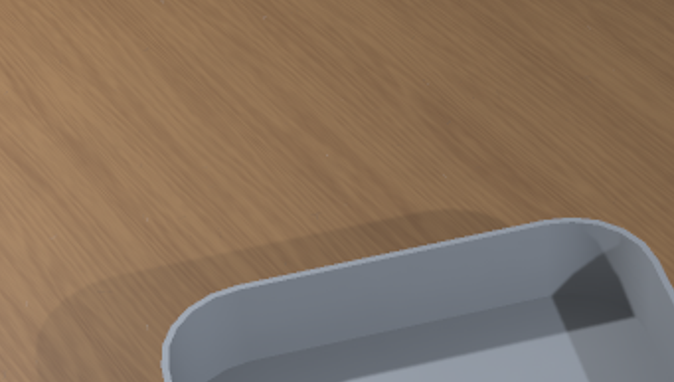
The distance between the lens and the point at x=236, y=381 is 992 mm.
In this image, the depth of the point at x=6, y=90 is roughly 1203 mm.
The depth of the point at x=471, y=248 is 983 mm.
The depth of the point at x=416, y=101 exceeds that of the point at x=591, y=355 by 177 mm.
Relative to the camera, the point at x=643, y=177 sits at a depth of 1091 mm.
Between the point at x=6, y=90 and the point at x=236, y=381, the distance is 312 mm.
